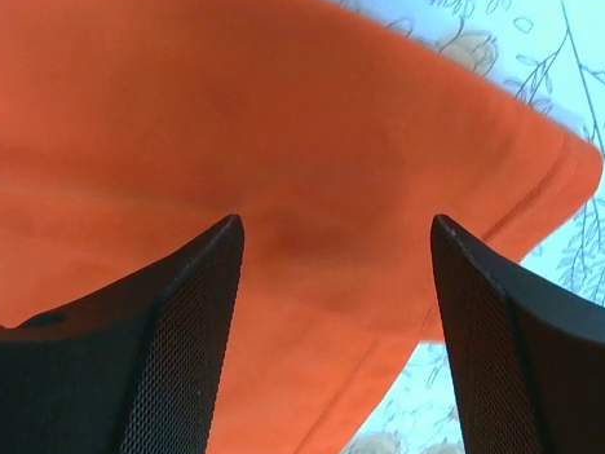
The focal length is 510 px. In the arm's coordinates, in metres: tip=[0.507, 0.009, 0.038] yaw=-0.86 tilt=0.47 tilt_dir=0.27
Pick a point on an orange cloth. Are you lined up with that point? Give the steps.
Orange cloth: at (135, 88)
Spot straight below the gripper: (322, 189)
Gap right in the image ≈ -0.053 m
Gap up in the image ≈ 0.039 m
Image right, in the arm's axes = (cos(yaw), sin(yaw)) = (cos(-0.86), sin(-0.86)) = (0.652, -0.758)
Image up, in the arm's axes = (-sin(yaw), cos(yaw)) = (0.758, 0.652)
Move = gap right × image right + gap up × image up = -0.053 × (0.652, -0.758) + 0.039 × (0.758, 0.652) = (-0.005, 0.066) m
New position = tip + move = (0.507, 0.009) + (-0.005, 0.066) = (0.502, 0.075) m
Length of the move = √((-0.005)² + 0.066²) = 0.066 m
Lined up (within 0.02 m)? 0.066 ≥ 0.02, so no
